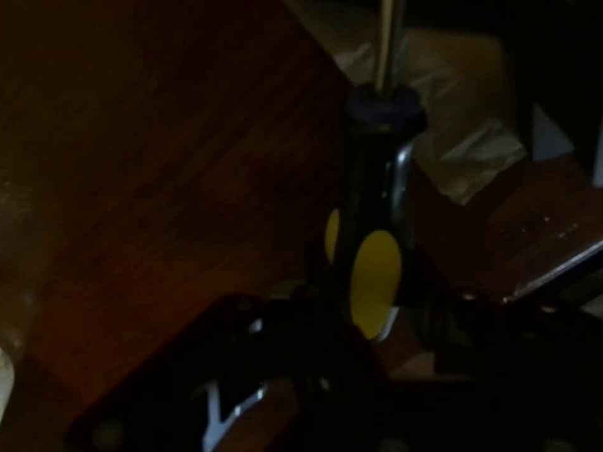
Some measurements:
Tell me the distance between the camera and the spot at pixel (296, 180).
6.6 inches
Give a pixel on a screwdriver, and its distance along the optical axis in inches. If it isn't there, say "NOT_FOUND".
(377, 182), 5.3 inches
